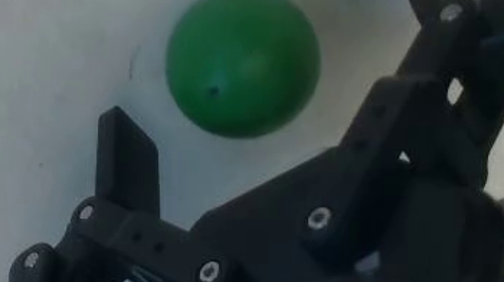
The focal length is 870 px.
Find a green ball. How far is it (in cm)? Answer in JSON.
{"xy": [242, 49], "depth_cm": 23.3}
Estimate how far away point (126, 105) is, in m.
0.291
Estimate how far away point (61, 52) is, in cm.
27.7
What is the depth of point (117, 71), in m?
0.281
